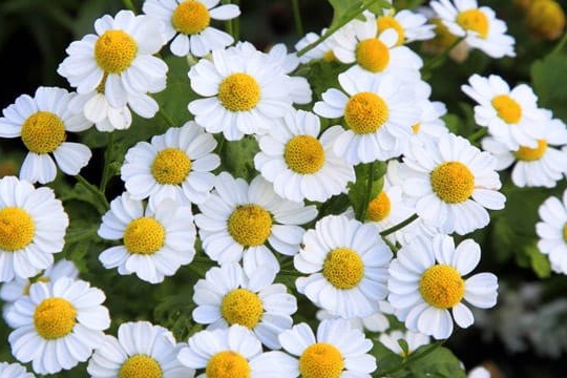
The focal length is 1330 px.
Taking depth into account, the yellow flower center at (452, 182) and the daisy flower at (250, 223) are 1.6 inches apart.
The daisy flower at (250, 223) is approximately 0.9 inches in width.
The feverfew flower at (438, 285) is approximately 0.8 inches in width.
The yellow flower center at (452, 182) appears at a camera distance of 10.3 inches.
